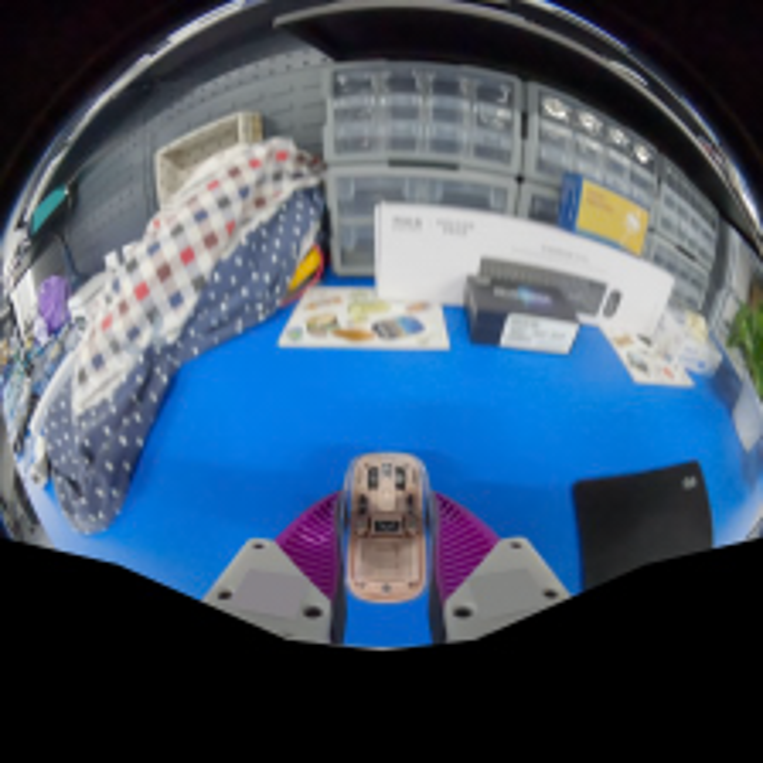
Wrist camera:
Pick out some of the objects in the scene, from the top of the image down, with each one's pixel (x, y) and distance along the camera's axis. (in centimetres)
1. clear plastic drawer cabinet: [352, 192]; 37.9 cm
2. white keyboard box: [420, 250]; 37.2 cm
3. checkered cloth: [151, 298]; 26.6 cm
4. illustrated paper card: [325, 315]; 40.9 cm

